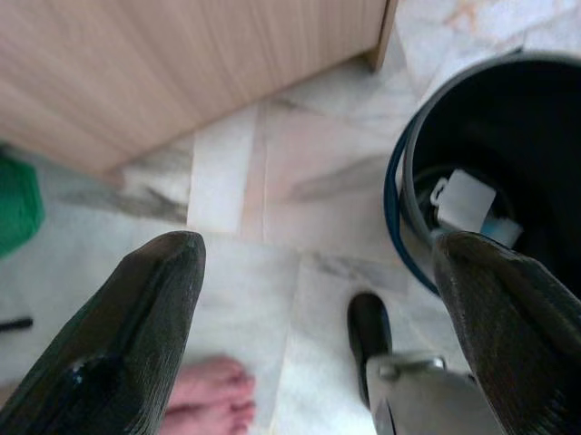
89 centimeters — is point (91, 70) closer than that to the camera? yes
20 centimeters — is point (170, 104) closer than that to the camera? no
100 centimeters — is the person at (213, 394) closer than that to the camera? yes
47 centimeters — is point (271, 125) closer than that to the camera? no
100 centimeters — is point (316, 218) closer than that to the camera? yes
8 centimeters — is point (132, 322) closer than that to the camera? yes
